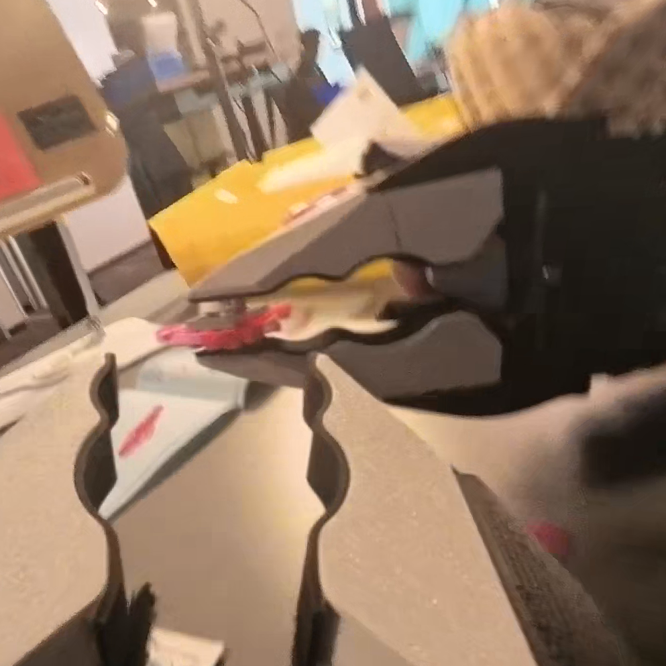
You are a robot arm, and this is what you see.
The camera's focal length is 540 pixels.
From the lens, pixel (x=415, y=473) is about 10 cm away.
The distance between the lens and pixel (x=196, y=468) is 31 cm.
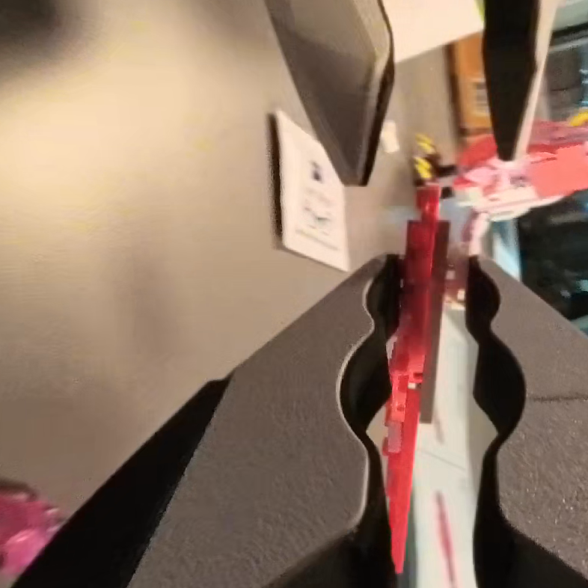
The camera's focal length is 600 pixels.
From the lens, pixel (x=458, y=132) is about 50 cm away.
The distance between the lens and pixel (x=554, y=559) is 6 cm.
